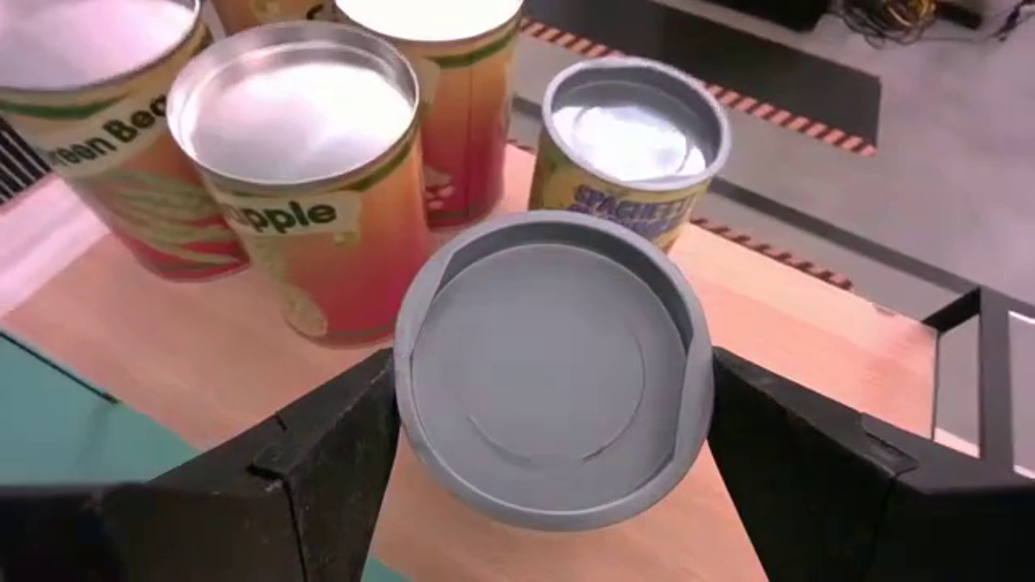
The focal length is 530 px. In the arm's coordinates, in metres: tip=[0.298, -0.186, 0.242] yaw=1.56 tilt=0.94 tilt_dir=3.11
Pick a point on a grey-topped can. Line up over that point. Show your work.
Grey-topped can: pixel (550, 367)
Going straight down, the gripper lands at: (566, 379)
Offset right in the image ≈ -0.003 m
Offset up in the image ≈ 0.003 m
Image right, in the arm's axes = (cos(yaw), sin(yaw)) = (cos(1.56), sin(1.56)) = (0.011, 1.000)
Image up, in the arm's axes = (-sin(yaw), cos(yaw)) = (-1.000, 0.011)
Move = offset right * image right + offset up * image up = -0.003 * (0.011, 1.000) + 0.003 * (-1.000, 0.011) = (-0.003, -0.003) m
Goal = tip + move = (0.298, -0.186) + (-0.003, -0.003) = (0.295, -0.189) m
Length of the move = sqrt((-0.003)^2 + (-0.003)^2) = 0.004 m
Lined up to begin with (within 0.02 m)? 0.004 < 0.02, so yes
